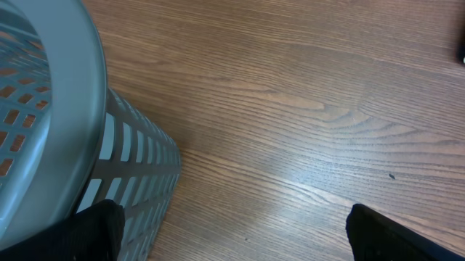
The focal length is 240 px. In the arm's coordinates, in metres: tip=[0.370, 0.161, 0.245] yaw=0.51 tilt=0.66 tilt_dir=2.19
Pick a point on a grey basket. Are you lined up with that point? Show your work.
Grey basket: pixel (88, 153)
Going straight down, the gripper lands at: (247, 188)
Offset right in the picture ≈ -0.047 m
Offset up in the picture ≈ 0.023 m
Picture right, in the arm's axes = (cos(yaw), sin(yaw)) = (cos(0.51), sin(0.51)) = (0.873, 0.488)
Picture up, in the arm's axes = (-sin(yaw), cos(yaw)) = (-0.488, 0.873)
Move = offset right × picture right + offset up × picture up = -0.047 × (0.873, 0.488) + 0.023 × (-0.488, 0.873) = (-0.052, -0.003) m
Target = tip + move = (0.370, 0.161) + (-0.052, -0.003) = (0.318, 0.158) m
Distance to move = √((-0.052)² + (-0.003)²) = 0.052 m
Lined up (within 0.02 m)? 0.052 ≥ 0.02, so no
